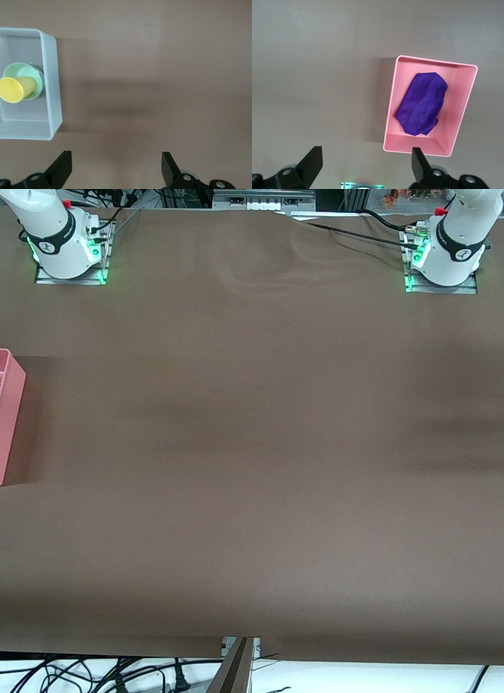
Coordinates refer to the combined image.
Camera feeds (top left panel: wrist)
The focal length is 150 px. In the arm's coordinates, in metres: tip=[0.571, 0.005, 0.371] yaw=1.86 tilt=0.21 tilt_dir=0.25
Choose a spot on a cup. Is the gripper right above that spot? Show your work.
Cup: pixel (15, 89)
Where the gripper would land: (124, 81)
Gap right in the image ≈ -0.303 m
Gap up in the image ≈ 0.007 m (as if seen from straight overhead; perspective puts the point's pixel below the landing spot)
Image right, in the arm's axes = (cos(yaw), sin(yaw)) = (cos(1.86), sin(1.86)) = (-0.285, 0.958)
Image up, in the arm's axes = (-sin(yaw), cos(yaw)) = (-0.958, -0.285)
Move = gap right * image right + gap up * image up = -0.303 * (-0.285, 0.958) + 0.007 * (-0.958, -0.285) = (0.080, -0.292) m
Target = tip + move = (0.571, 0.005) + (0.080, -0.292) = (0.651, -0.287) m
Distance to move = sqrt(0.080^2 + (-0.292)^2) = 0.303 m
Lined up (within 0.02 m)? 0.303 >= 0.02, so no
